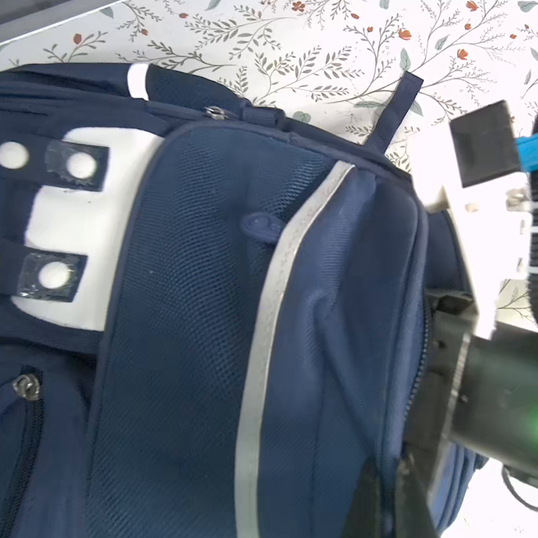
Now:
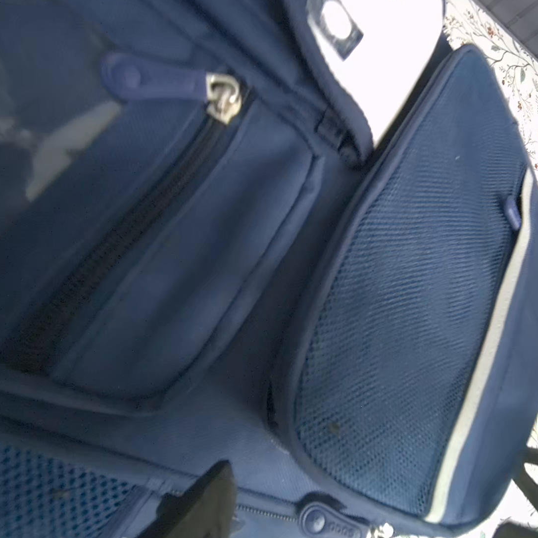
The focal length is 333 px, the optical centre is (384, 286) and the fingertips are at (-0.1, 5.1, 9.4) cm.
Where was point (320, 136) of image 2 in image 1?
[77, 368]
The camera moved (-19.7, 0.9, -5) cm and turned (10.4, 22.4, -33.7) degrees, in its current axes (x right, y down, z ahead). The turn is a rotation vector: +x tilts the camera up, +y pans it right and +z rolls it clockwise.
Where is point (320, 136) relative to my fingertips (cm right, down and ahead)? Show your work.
Same point in image 1: (77, 368)
Lens distortion: small
With the camera's turn undone = (77, 368) rotated by (-10.4, -22.4, 33.7) degrees = (-349, 126)
Disparity in x = -349 − 320 = -669 px
Pixels from centre = -349 − 384 = -733 px
Depth = (focal length × move right − pixels from centre × move ahead) / disparity = (333 × (-19.7) − (-733) × (-5)) / (-669) = (-6560.1 − 3665) / (-669) = -10225.1 / (-669) = 15.3 cm
Right of the camera ≈ -2.9 cm
Down from the camera ≈ -6.4 cm
Offset = (right, down, depth) − fingertips = (-2.9, -6.4, 15.3) − (-0.1, 5.1, 9.4) = (-2.8, -11.5, 5.9) cm
Between the fingers? no
